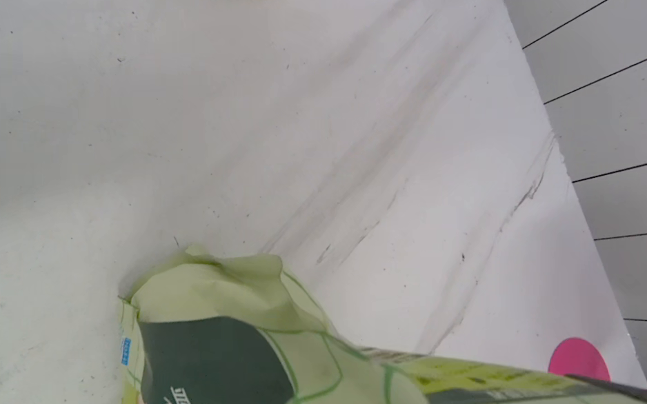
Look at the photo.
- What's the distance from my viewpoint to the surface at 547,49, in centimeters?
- Depth: 51.1 cm.
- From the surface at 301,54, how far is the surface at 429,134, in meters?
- About 0.119 m.
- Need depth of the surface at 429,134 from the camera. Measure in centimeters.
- Looks like 38.5 cm.
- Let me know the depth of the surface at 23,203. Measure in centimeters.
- It's roughly 22.8 cm from the lens.
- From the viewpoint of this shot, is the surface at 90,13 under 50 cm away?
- Yep
